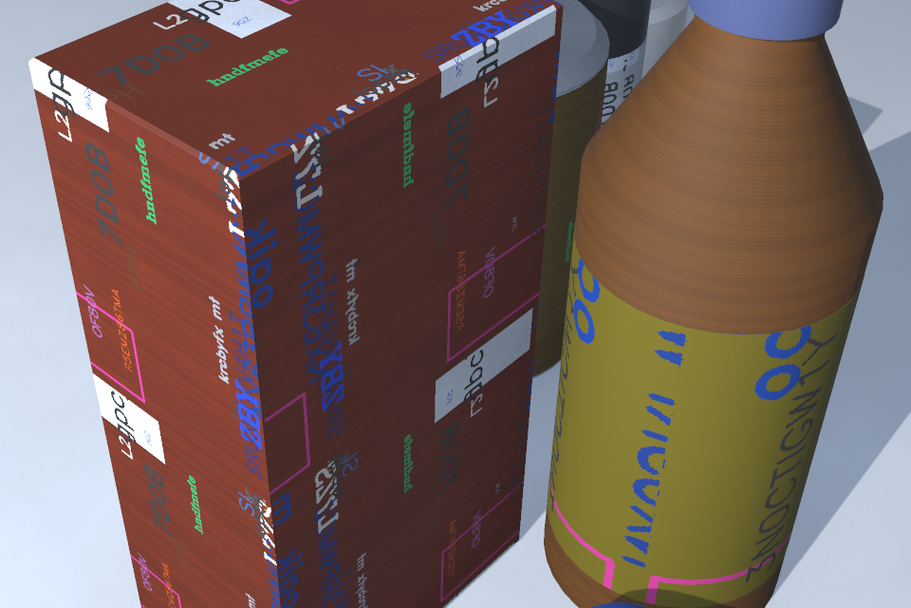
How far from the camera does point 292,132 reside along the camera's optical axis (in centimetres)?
21.8

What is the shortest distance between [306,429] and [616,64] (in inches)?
8.10

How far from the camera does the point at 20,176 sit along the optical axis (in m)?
0.494

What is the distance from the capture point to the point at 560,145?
0.354 m

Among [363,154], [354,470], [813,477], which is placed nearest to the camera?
[363,154]

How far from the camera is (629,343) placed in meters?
0.281

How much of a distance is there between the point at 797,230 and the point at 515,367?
0.082 m

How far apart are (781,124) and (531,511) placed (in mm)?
155

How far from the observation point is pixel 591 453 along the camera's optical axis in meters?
0.309

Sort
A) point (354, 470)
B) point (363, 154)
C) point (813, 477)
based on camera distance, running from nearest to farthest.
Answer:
1. point (363, 154)
2. point (354, 470)
3. point (813, 477)

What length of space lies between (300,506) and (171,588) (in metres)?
0.068

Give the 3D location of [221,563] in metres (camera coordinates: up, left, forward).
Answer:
(-0.057, 0.052, 0.286)

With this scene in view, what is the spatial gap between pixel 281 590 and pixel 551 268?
0.476 ft

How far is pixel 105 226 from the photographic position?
0.246 meters

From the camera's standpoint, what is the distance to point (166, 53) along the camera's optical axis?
0.780ft

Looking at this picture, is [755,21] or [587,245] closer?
[755,21]

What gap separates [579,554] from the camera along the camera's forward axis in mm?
332

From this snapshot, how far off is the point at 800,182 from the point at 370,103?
89mm

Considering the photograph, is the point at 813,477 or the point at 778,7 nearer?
the point at 778,7

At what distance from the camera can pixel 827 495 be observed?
1.237 ft

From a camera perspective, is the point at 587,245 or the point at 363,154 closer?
the point at 363,154

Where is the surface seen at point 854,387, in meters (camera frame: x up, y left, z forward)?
(-0.026, -0.127, 0.413)

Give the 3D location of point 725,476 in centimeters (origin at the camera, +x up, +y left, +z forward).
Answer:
(-3.9, -6.2, 29.6)
